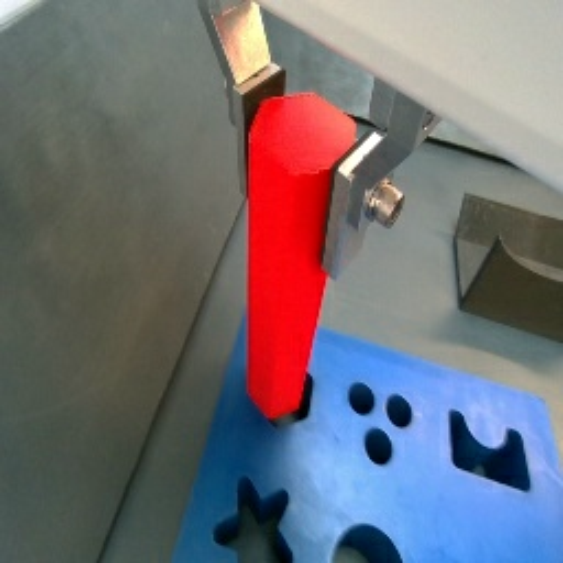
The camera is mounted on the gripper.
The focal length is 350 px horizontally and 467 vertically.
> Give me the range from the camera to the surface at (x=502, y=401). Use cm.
24.5 centimeters
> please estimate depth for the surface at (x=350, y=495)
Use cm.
20.7 centimeters
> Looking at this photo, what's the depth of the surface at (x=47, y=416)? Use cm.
20.7 centimeters
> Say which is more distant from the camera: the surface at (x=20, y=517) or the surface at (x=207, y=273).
the surface at (x=207, y=273)
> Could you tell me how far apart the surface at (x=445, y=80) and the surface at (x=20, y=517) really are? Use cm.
24.8 centimeters
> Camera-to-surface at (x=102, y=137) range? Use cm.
26.7 centimeters
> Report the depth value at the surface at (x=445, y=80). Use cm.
6.5 centimeters
